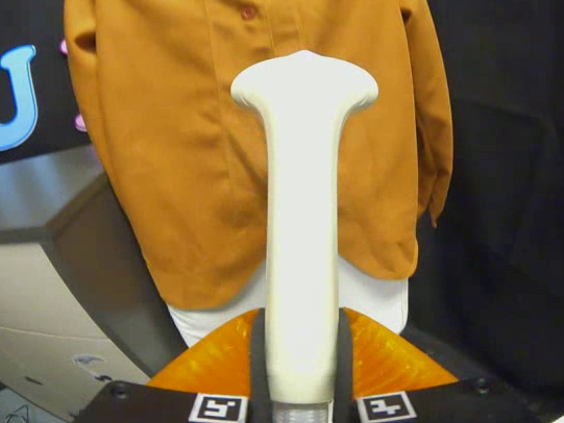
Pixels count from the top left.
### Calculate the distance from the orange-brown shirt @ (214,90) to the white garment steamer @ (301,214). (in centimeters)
around 26.8 cm

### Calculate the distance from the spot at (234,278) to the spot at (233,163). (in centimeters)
around 16.6 cm

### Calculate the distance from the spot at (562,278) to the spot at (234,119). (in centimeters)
around 74.3 cm

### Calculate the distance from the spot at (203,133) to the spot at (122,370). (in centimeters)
around 35.8 cm

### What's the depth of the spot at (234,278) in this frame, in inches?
around 16.5 in

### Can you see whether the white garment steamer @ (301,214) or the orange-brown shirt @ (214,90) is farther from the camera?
the orange-brown shirt

